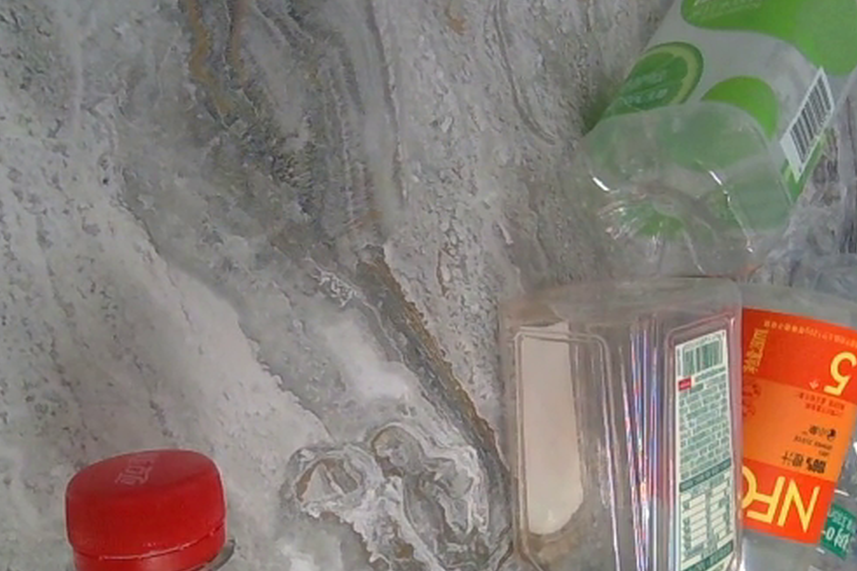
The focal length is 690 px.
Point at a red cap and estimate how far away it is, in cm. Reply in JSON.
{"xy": [143, 519], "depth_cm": 12.3}
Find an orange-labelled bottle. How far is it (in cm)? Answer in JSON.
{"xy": [802, 414], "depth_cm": 23.2}
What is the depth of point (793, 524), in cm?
23.4
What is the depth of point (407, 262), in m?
0.20
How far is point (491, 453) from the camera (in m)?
0.23
